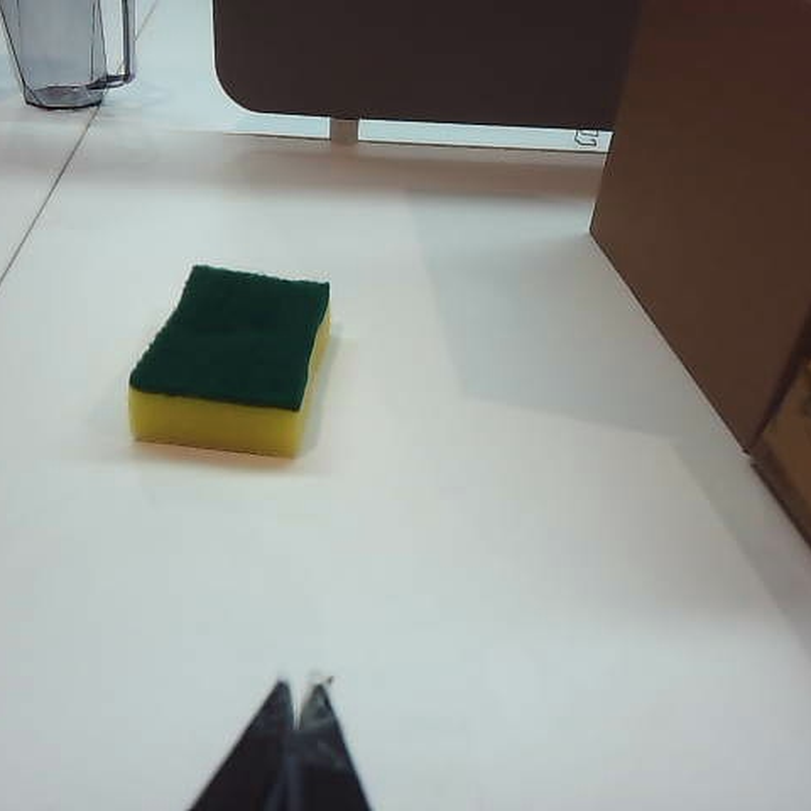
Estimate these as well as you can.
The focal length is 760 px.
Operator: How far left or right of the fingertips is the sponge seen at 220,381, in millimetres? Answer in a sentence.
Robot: The horizontal offset in the image from the tool tip to the sponge seen at 220,381 is 55 mm to the left.
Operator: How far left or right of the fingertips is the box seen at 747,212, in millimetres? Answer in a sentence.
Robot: The horizontal offset in the image from the tool tip to the box seen at 747,212 is 175 mm to the right.
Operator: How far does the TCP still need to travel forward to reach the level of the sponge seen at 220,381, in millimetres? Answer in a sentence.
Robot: The gripper's remaining advance to be level with the sponge seen at 220,381 is 214 mm.
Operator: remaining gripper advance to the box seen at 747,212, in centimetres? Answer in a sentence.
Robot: The forward distance from the fingertips along the approach axis to the box seen at 747,212 is 28.3 cm.
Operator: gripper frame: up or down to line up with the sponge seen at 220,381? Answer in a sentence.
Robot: To aim directly at the sponge seen at 220,381, the end effector must shift, in its own frame, down.
